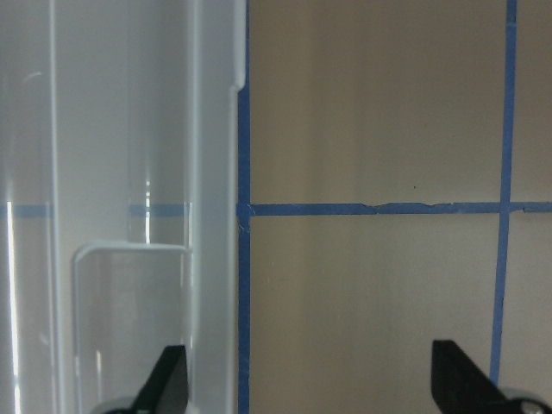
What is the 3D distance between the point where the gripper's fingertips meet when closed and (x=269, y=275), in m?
0.18

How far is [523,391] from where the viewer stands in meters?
0.39

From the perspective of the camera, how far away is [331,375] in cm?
36.2

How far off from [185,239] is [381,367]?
21.3 centimetres

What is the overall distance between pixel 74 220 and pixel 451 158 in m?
0.32

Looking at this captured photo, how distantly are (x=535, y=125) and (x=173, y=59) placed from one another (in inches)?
12.70

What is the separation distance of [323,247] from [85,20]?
0.26 meters

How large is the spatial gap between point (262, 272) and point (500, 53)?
0.931 ft

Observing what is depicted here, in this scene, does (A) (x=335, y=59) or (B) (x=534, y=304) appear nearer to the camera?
(A) (x=335, y=59)

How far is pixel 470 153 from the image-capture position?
0.36m

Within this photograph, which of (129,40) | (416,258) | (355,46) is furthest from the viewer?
(416,258)

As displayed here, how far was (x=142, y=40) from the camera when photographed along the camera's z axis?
311mm

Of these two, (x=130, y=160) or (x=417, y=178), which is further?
(x=417, y=178)

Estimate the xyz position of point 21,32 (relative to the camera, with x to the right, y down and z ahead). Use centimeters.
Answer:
(-19.2, -13.1, 29.8)

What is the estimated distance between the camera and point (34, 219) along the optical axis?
0.31 metres

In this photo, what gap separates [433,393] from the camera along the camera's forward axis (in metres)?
0.15

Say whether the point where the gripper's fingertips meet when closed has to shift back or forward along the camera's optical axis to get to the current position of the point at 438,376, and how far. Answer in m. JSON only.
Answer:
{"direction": "back", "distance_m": 0.020}

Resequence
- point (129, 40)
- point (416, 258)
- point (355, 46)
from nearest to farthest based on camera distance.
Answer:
point (129, 40), point (355, 46), point (416, 258)

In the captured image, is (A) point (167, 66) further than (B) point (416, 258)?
No

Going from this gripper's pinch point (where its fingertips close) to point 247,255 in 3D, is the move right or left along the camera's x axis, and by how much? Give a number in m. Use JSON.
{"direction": "left", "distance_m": 0.038}

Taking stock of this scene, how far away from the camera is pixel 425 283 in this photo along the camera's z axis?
36.5 centimetres

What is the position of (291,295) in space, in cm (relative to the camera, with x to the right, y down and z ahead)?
(1.2, 7.7, 34.9)

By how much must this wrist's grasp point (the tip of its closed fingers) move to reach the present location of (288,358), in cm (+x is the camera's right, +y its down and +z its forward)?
(-0.2, 7.6, 19.5)

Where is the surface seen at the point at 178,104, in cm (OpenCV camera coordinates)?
(-7.9, -8.1, 32.0)

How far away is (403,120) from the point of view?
346 millimetres

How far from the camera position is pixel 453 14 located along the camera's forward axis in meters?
0.34

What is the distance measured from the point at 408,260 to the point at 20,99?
0.34m
